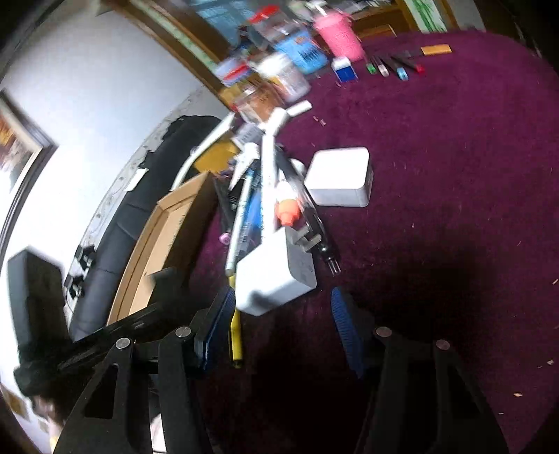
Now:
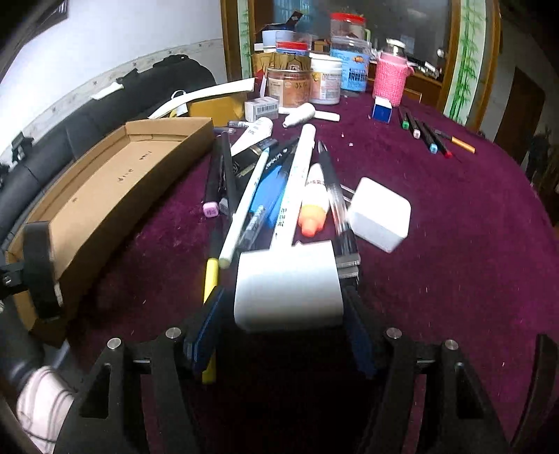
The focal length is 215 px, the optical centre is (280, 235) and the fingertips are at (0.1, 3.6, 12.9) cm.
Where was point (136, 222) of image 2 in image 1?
[186, 270]
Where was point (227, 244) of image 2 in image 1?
[230, 259]
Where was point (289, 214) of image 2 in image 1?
[266, 218]
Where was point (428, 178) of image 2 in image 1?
[404, 108]
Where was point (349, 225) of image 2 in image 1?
[311, 202]
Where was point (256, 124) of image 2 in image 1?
[243, 153]
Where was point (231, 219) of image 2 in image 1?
[231, 241]
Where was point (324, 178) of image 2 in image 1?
[284, 174]
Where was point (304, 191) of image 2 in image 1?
[275, 192]
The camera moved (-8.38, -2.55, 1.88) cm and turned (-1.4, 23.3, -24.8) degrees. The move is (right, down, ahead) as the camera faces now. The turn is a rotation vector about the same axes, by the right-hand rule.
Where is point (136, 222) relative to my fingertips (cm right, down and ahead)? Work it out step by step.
In image 1: (186, 270)
Lens distortion: too large to triangulate
Depth ≈ 17.1 cm
Right of the camera ≈ -13.7 cm
Down from the camera ≈ -1.3 cm
From the fingertips = (right, down, depth) − fingertips = (-13.7, -1.3, 17.1) − (0.1, 3.6, 12.9) = (-13.8, -4.9, 4.2) cm
Would closing now pinch that exact spot? no
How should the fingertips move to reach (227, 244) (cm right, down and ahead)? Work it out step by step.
In image 1: (230, 259)
Lens distortion: small
With the camera's turn undone = (230, 259) rotated by (1.4, -23.3, 24.8) degrees = (119, 209)
Shift in x = 119 − 227 = -108 px
Pixels from centre = 119 − 280 = -161 px
Depth = (focal length × move right − pixels from centre × move ahead) ÷ shift = (215 × (-8.38) − (-161) × 1.88) ÷ (-108) = (-1801.7 − (-302.68)) ÷ (-108) = -1499.02 ÷ (-108) = 13.9 cm
Right of the camera = (x − centre x) × depth ÷ focal length = (227 − 280) × 13.9 ÷ 215 = -3.4 cm
Down from the camera = (y − centre y) × depth ÷ focal length = (244 − 235) × 13.9 ÷ 215 = 0.6 cm
From the fingertips = (right, down, depth) − fingertips = (-3.4, 0.6, 13.9) − (0.1, 3.6, 12.9) = (-3.5, -3.0, 1.0) cm
Would closing now pinch that exact spot? no
